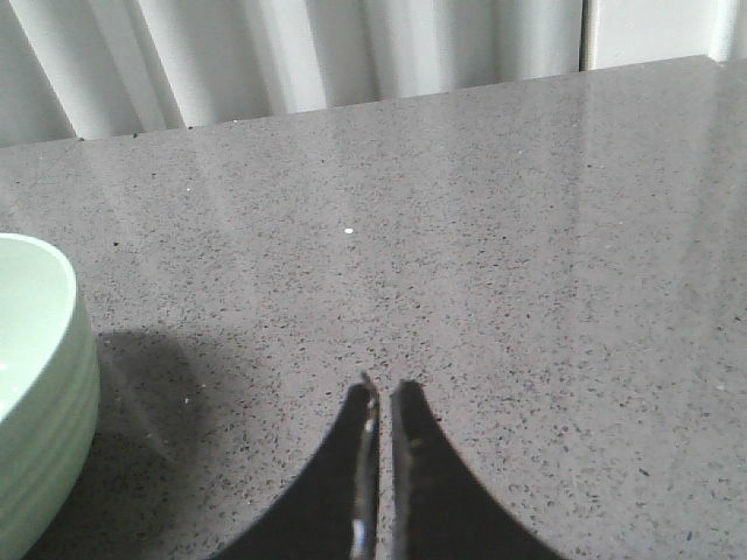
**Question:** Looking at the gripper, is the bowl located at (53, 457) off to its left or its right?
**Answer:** I'd say left.

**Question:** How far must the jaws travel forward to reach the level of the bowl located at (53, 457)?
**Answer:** About 73 millimetres, forward only.

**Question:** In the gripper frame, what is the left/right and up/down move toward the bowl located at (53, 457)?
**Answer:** You'd move 117 millimetres left and 66 millimetres down.

